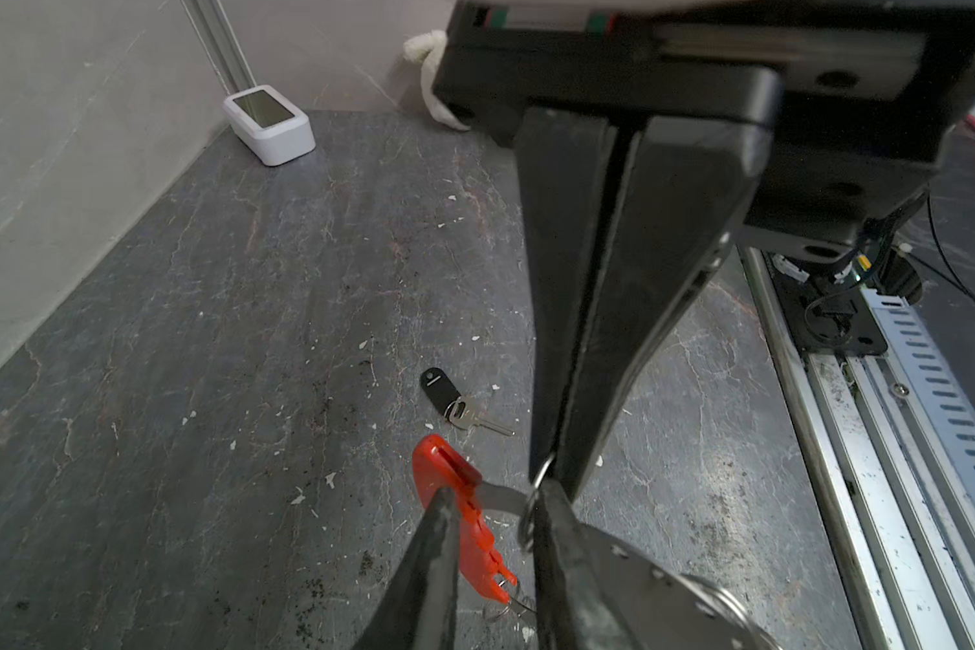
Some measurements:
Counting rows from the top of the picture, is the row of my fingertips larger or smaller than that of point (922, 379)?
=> larger
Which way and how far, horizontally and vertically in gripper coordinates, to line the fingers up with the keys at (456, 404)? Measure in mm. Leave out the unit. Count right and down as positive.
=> [-29, 172]
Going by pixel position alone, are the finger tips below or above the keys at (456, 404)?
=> below
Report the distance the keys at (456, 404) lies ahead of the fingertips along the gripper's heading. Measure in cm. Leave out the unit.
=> 21
